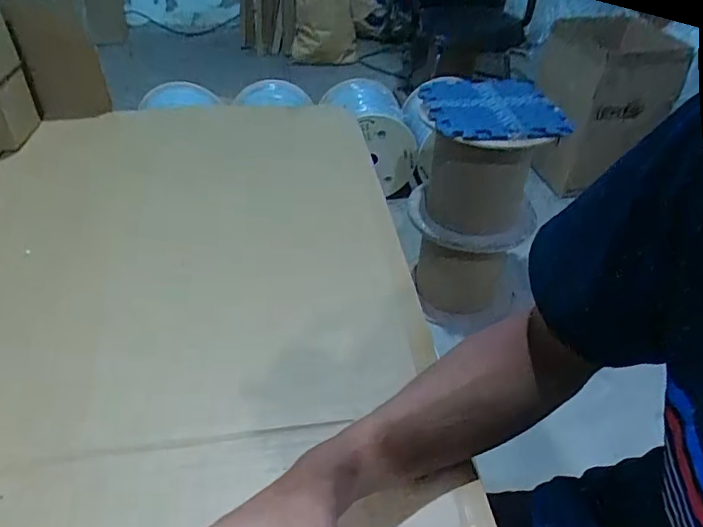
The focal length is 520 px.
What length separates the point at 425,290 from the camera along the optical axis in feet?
4.75

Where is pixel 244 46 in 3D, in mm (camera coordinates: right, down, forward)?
(-503, -1027, 2461)

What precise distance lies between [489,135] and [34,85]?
0.88 metres

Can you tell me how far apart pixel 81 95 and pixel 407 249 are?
1.19 meters

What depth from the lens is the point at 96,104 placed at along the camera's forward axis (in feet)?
2.67

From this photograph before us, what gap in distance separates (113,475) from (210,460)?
7.1 cm

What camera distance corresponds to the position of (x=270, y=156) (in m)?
1.03

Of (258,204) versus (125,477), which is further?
(258,204)

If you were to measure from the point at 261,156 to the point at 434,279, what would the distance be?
0.63 meters

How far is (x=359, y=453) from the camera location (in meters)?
0.34

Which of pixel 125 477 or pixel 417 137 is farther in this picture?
pixel 417 137

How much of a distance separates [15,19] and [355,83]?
1.52 meters

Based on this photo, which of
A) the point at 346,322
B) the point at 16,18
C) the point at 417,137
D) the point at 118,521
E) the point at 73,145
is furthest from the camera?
the point at 417,137

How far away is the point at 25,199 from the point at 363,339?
594mm

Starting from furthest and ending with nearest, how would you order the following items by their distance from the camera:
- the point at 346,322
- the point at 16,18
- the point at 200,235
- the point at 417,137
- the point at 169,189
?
1. the point at 417,137
2. the point at 200,235
3. the point at 169,189
4. the point at 16,18
5. the point at 346,322

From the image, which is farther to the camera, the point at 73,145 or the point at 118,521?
the point at 73,145

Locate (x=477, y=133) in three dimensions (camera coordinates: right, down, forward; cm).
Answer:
(28.0, -28.9, 115.8)

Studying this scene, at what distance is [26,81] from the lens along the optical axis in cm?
78.6

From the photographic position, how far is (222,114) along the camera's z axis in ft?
2.85

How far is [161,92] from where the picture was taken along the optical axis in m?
1.86

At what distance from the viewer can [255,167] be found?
104.3 cm

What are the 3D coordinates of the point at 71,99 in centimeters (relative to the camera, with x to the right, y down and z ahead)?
(-43.3, -25.4, 80.5)

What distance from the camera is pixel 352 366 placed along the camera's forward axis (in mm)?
492
